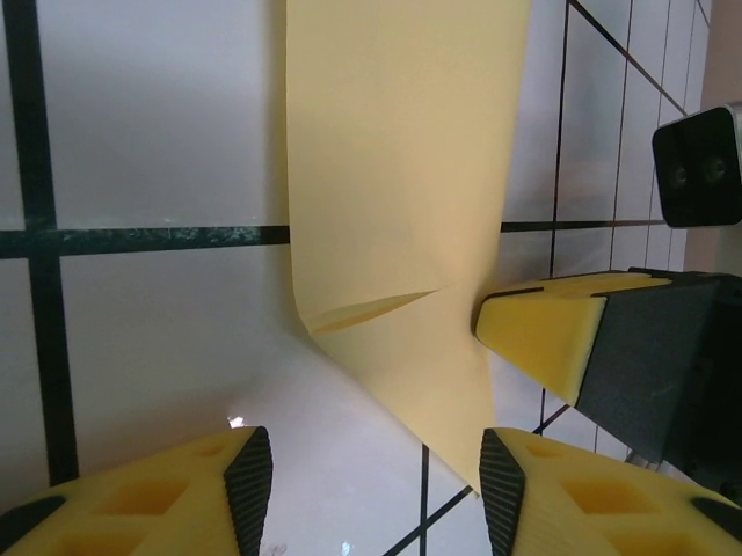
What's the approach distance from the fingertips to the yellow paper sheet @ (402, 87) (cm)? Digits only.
6.3
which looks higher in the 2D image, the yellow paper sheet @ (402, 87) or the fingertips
the yellow paper sheet @ (402, 87)
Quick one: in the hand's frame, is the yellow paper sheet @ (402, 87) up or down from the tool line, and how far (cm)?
up: 6.4
